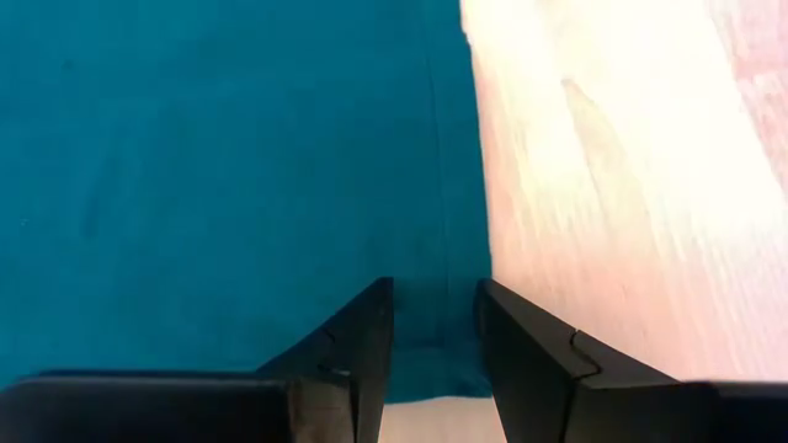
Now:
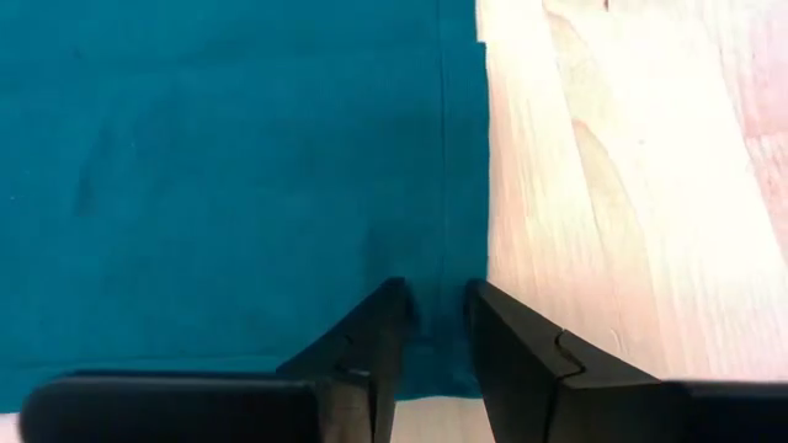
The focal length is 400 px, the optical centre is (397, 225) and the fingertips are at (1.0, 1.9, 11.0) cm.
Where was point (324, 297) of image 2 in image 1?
[321, 302]
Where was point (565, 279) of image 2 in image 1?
[571, 270]
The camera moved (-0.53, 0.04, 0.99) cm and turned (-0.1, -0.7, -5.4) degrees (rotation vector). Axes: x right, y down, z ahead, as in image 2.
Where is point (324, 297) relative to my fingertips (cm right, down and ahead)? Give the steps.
Same point in image 1: (321, 302)
Lens distortion: small
Without the rotation = (321, 302) rotated by (0.1, 0.7, 5.4) degrees = (319, 294)
Disparity in x = 319 - 324 = -5 px, too small to triangulate
Depth by eye ≈ 10.6 cm
Right of the camera = (x - centre x) × depth / focal length = (324 - 397) × 10.6 / 400 = -1.9 cm
Down from the camera = (y - centre y) × depth / focal length = (297 - 225) × 10.6 / 400 = 1.9 cm
Offset = (right, down, depth) - fingertips = (-1.9, 1.9, 10.6) - (1.0, 1.9, 11.0) = (-2.9, 0.0, -0.4) cm
Would the fingertips close on that exact spot? maybe
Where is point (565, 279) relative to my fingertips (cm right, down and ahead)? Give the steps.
Same point in image 1: (571, 270)
Lens distortion: small
Without the rotation = (571, 270) rotated by (0.1, 0.7, 5.4) degrees = (572, 286)
Disparity in x = 572 - 565 = 7 px, too small to triangulate
Depth by eye ≈ 10.1 cm
Right of the camera = (x - centre x) × depth / focal length = (565 - 397) × 10.1 / 400 = 4.2 cm
Down from the camera = (y - centre y) × depth / focal length = (279 - 225) × 10.1 / 400 = 1.4 cm
Offset = (right, down, depth) - fingertips = (4.2, 1.4, 10.1) - (1.0, 1.9, 11.0) = (3.2, -0.5, -0.9) cm
Would the fingertips close on that exact spot? maybe
